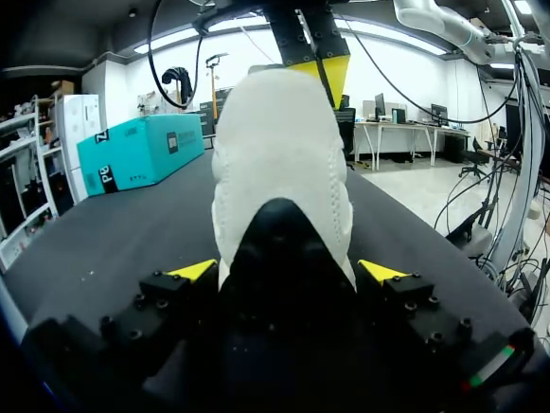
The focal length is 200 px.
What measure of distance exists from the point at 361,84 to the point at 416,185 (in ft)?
6.453

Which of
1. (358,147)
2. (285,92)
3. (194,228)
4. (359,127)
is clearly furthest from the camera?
(358,147)

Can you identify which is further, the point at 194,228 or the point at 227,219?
the point at 194,228

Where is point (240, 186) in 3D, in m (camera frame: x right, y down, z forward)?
(-0.013, -0.008, 0.074)

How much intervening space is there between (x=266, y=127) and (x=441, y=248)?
0.563 ft

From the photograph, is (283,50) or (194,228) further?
(194,228)

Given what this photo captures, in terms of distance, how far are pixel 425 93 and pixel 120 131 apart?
15.086 ft

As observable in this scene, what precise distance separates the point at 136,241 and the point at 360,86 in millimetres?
3685

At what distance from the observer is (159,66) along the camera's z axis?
2.406m

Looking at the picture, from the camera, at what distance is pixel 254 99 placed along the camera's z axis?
2.74 inches

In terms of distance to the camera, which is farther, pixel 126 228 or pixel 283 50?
pixel 126 228

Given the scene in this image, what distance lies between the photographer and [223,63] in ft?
8.220

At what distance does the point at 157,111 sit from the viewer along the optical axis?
2830 millimetres

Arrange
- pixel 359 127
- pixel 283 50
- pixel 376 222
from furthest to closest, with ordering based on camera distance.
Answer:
1. pixel 359 127
2. pixel 376 222
3. pixel 283 50

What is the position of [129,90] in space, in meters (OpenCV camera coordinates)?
(-2.831, -2.127, 2.543)

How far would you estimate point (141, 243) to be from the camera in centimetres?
18.0

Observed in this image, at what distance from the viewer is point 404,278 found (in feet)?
0.226

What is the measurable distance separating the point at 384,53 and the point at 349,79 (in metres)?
0.979

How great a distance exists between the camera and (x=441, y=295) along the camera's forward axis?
0.087 m

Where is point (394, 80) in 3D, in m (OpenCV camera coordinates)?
(2.165, -2.286, 2.612)

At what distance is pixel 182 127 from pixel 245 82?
0.560m

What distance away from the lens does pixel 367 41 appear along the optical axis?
230.7 centimetres

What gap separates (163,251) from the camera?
0.167m
